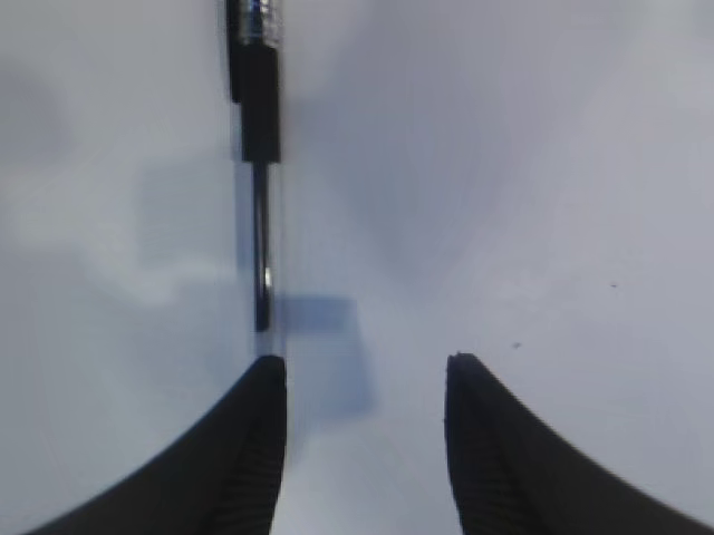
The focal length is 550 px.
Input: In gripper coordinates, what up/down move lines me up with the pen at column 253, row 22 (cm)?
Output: Shift 7.6 centimetres up.
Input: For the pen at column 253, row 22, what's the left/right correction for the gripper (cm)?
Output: Should be 3.0 centimetres left.
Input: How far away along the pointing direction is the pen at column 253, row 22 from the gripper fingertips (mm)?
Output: It's 57 millimetres.
